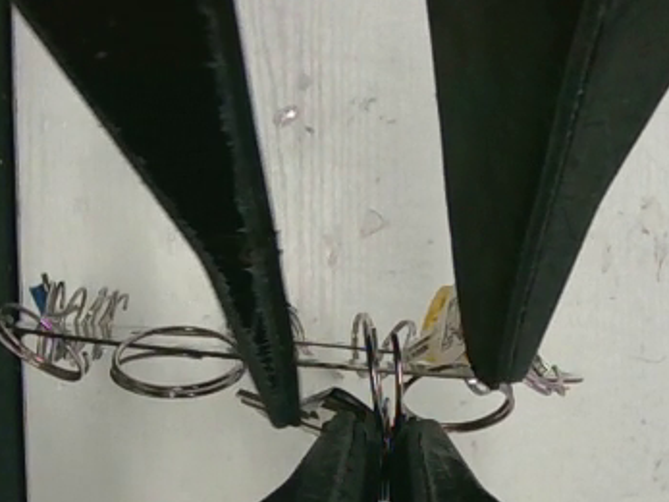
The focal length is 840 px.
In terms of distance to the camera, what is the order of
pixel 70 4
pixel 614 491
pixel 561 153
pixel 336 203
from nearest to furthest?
pixel 70 4 → pixel 561 153 → pixel 336 203 → pixel 614 491

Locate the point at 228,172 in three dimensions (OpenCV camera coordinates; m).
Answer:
(-0.011, -0.008, 0.088)

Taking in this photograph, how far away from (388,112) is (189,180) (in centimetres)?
30.1

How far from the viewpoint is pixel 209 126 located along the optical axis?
8.4cm

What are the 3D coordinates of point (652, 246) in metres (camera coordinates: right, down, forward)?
(0.160, -0.003, 0.412)

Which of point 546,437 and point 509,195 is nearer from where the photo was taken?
point 509,195

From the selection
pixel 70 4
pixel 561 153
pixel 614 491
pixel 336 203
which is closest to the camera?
pixel 70 4

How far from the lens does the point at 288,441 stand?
363 mm

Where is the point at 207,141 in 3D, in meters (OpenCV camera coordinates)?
(-0.012, -0.011, 0.085)

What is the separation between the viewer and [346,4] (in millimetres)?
379

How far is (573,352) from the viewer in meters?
0.398

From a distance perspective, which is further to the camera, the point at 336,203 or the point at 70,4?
the point at 336,203

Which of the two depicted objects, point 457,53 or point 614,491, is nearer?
point 457,53

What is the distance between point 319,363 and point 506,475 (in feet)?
0.355

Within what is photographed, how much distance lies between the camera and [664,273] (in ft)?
1.354

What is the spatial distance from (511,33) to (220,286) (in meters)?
0.045

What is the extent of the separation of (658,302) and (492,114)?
33.8 cm

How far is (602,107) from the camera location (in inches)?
3.62

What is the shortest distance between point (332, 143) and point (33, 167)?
12.3 centimetres

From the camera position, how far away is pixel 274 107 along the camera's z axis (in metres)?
0.369

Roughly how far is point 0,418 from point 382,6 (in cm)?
23.7

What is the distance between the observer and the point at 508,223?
0.359ft

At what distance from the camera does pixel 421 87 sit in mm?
386
